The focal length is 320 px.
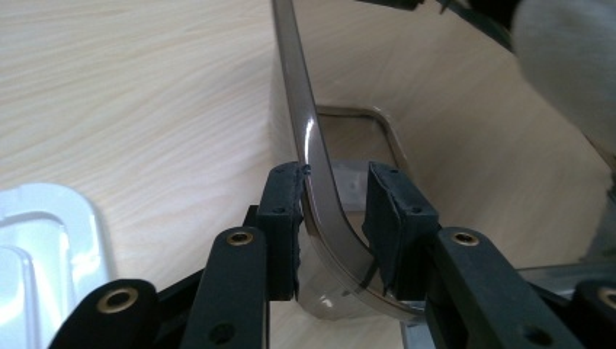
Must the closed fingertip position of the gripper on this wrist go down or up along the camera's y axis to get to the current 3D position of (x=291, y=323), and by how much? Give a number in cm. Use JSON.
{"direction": "down", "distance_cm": 8.6}

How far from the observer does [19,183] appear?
0.207 meters

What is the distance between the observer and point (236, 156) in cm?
25.9

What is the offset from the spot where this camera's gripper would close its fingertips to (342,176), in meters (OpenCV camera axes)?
(0.020, -0.006, 0.159)

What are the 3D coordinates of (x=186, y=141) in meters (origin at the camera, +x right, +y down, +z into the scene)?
(-0.099, -0.027, 0.256)

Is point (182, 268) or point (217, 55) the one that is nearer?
point (182, 268)

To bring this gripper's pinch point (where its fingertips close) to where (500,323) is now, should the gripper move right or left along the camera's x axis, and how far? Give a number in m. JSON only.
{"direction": "right", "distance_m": 0.019}

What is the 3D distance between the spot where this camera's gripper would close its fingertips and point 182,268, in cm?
13.7

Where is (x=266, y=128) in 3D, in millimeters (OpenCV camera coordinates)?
(-37, -41, 284)

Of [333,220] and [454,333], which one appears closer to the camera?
[454,333]

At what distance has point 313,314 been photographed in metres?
0.200

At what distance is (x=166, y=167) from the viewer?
0.784 feet

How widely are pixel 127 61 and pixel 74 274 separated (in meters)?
0.199

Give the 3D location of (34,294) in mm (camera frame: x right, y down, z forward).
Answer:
(-150, 66, 172)

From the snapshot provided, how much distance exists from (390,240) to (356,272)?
14 mm

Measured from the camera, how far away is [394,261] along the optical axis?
7.6 cm

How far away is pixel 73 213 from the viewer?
19.3 cm

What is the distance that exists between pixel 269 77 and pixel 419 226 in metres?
0.283

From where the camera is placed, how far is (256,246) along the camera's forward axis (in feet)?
0.224

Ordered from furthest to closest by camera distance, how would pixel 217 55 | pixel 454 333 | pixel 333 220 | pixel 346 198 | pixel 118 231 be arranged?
pixel 217 55, pixel 346 198, pixel 118 231, pixel 333 220, pixel 454 333

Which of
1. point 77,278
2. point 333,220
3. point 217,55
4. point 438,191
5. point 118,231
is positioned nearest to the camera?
point 333,220

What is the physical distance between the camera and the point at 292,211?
81 millimetres

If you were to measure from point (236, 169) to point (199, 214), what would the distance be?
0.047 meters

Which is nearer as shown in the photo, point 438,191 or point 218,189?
point 218,189

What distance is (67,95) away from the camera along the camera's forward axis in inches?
10.02

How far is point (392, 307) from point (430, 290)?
1.4 cm

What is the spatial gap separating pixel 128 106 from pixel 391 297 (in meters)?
0.263
